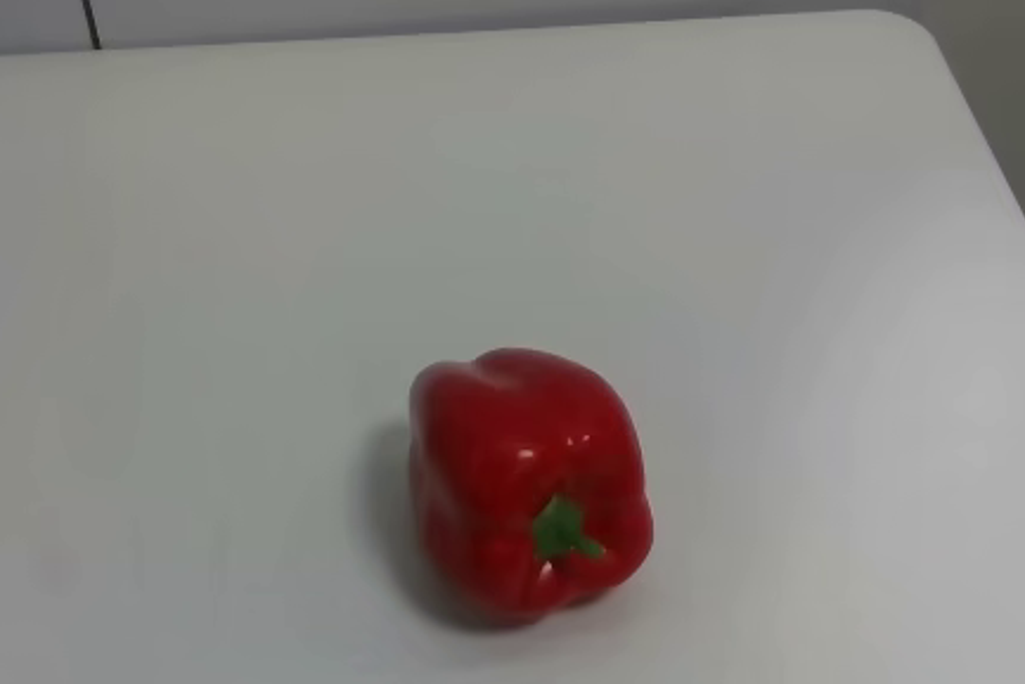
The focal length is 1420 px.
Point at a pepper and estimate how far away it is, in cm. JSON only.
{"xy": [526, 486], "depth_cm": 42.0}
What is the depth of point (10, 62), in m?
0.656
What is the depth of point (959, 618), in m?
0.461
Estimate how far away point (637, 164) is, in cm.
61.1
